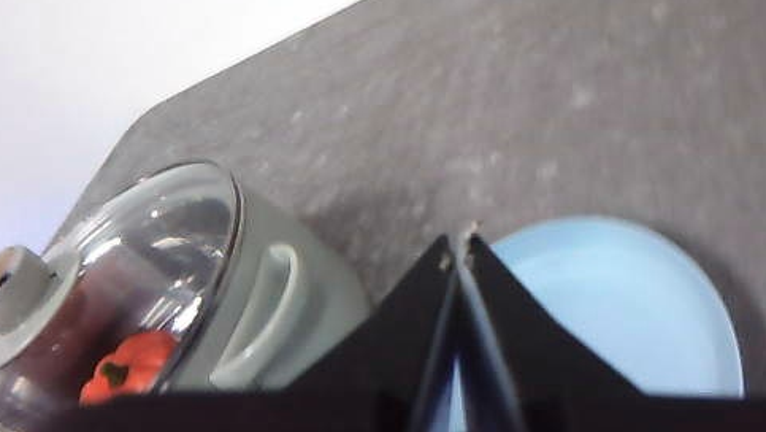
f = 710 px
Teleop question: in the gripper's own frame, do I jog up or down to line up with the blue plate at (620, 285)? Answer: down
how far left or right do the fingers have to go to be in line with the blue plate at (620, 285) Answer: right 8.6cm
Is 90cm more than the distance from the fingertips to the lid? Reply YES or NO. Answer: YES
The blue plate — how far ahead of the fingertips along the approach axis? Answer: 20.3cm
